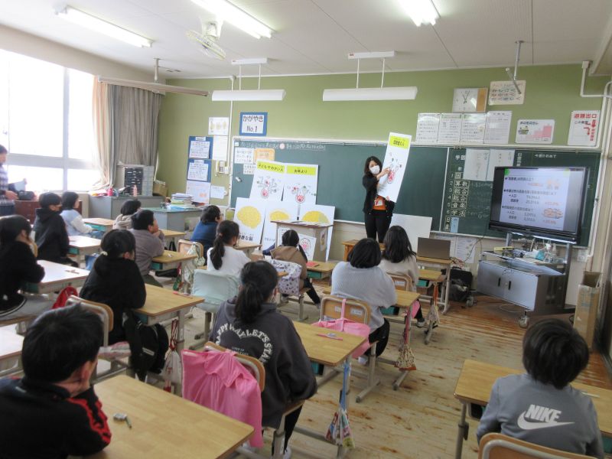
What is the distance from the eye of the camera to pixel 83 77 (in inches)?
278

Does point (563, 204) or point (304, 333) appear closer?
point (304, 333)

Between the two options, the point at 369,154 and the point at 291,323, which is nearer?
the point at 291,323

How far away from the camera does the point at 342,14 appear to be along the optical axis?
4.34m

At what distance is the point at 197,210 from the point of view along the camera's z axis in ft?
24.1

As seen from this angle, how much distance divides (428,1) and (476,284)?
3.70 metres

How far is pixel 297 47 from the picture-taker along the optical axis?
5594 millimetres

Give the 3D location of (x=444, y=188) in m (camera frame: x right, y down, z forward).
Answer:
(1.98, -0.58, 6.11)

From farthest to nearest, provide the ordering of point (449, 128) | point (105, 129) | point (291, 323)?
point (105, 129) → point (449, 128) → point (291, 323)

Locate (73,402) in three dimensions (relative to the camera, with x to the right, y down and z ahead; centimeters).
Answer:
(-57, 43, 105)

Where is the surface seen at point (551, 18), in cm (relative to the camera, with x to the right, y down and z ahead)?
(235, -202, 409)

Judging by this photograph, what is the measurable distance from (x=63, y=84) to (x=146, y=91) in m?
1.48

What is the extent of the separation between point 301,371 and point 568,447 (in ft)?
3.18

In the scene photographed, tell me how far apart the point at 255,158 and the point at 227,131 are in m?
0.83

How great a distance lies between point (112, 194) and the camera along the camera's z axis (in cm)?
725

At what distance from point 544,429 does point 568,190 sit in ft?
14.2

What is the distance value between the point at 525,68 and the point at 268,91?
134 inches

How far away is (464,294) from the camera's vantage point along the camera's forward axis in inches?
223

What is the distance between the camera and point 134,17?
4.91 metres

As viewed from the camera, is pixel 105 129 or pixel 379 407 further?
pixel 105 129

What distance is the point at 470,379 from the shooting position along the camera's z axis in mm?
1816

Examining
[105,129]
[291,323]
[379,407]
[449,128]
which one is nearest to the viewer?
[291,323]

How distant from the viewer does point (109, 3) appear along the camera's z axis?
4.57 meters
